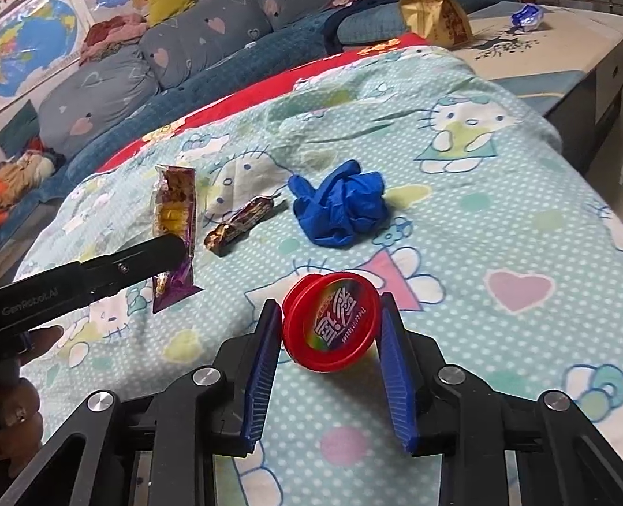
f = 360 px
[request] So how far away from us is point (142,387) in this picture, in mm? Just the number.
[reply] 211
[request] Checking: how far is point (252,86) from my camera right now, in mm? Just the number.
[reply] 662
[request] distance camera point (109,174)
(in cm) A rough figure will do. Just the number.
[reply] 63
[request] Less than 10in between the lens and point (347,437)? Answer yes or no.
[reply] Yes
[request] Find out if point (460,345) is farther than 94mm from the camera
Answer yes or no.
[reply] Yes
